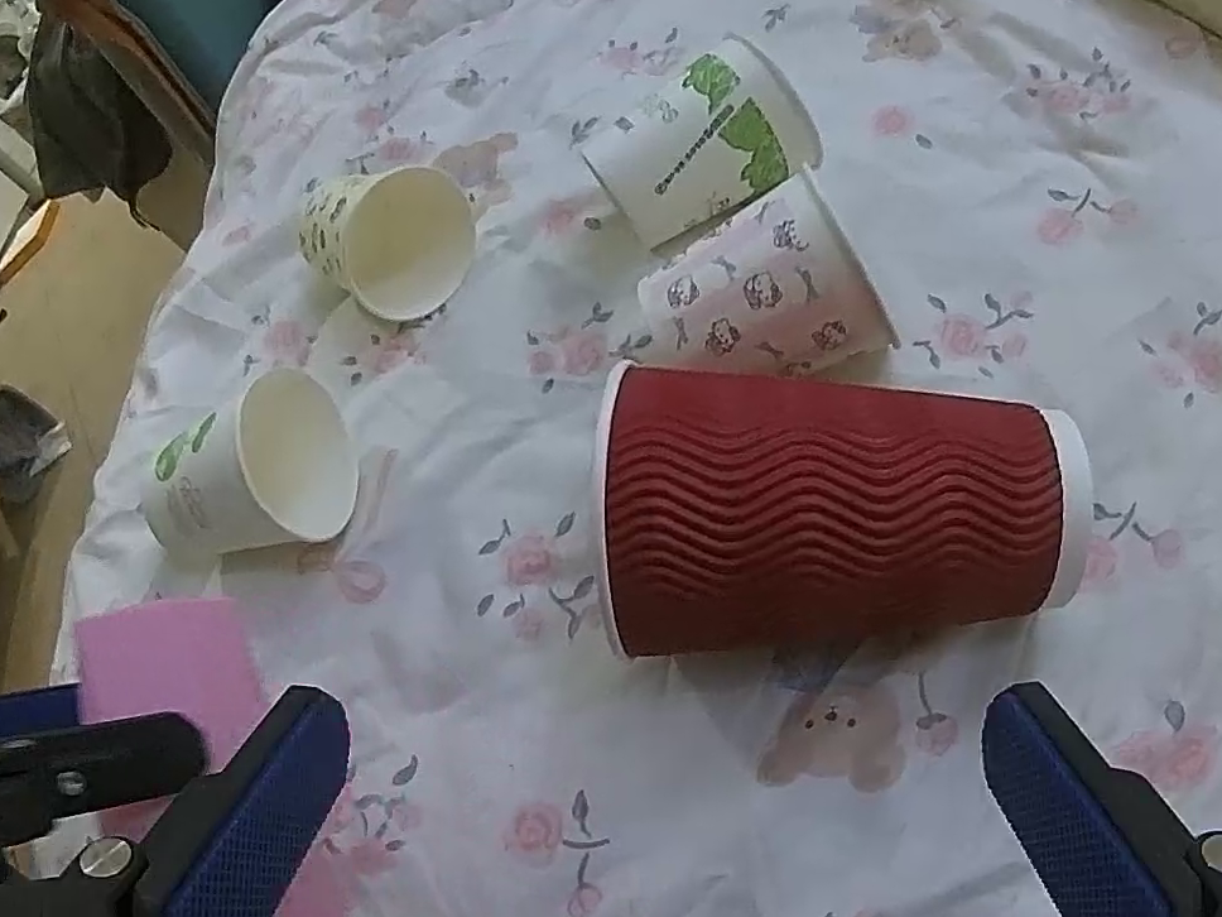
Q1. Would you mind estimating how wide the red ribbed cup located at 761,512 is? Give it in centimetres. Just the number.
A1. 6.7

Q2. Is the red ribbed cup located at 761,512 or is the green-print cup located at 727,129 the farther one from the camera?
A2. green-print cup

